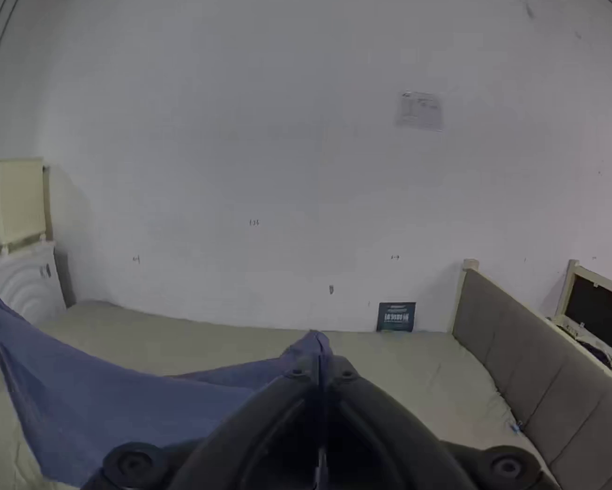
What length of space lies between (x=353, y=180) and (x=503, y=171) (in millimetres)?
734

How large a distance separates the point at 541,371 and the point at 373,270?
77.1 cm

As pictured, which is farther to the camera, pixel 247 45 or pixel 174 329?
pixel 174 329

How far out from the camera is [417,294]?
1.143m

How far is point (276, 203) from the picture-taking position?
3.551 ft

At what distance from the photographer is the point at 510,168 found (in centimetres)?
97.4

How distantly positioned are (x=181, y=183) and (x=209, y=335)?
67.1 cm

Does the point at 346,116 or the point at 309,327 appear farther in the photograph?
the point at 309,327

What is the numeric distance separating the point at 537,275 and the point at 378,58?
1371 millimetres

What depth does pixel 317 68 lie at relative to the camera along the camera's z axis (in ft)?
3.080

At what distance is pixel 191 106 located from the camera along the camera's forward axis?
998mm

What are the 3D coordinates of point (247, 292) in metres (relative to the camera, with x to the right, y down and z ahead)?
(-0.268, 0.216, 1.181)

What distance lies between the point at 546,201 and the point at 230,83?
1.637 metres

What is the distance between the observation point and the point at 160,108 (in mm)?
1004

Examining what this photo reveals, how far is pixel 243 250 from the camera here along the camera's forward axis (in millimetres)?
1136

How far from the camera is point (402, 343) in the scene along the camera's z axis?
3.388 feet

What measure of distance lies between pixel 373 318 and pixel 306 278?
0.366 meters

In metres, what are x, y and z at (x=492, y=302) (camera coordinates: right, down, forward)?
(0.667, 0.211, 0.788)

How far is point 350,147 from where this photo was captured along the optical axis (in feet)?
3.323

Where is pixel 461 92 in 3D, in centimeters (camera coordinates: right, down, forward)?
(67.4, -67.9, 91.3)
